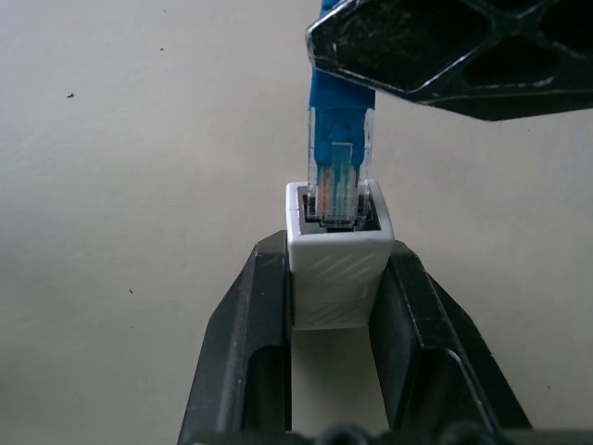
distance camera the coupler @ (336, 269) 7.4 centimetres.
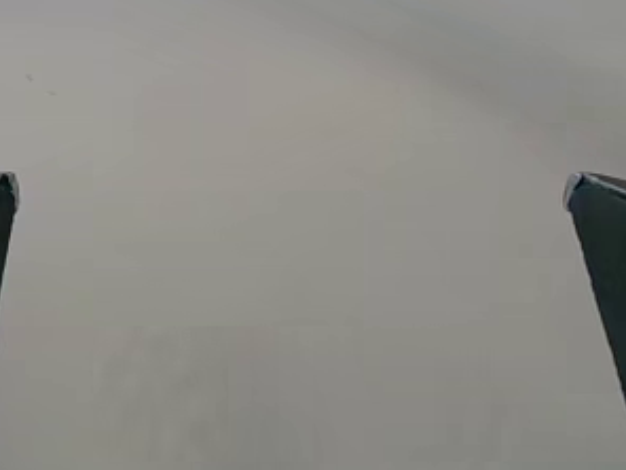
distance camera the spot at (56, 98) 22.1 centimetres.
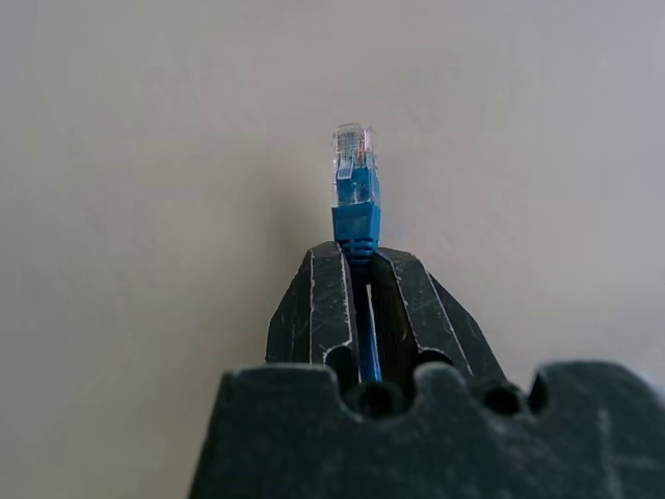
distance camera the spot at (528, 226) 11.2 centimetres.
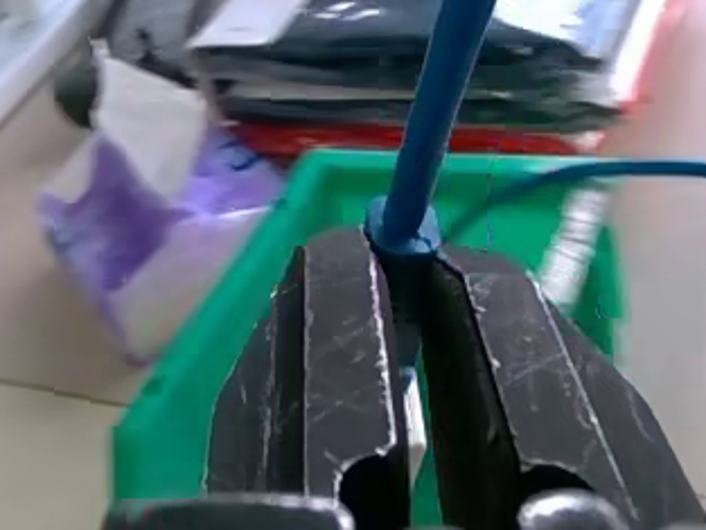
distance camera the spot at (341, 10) 46.7 centimetres.
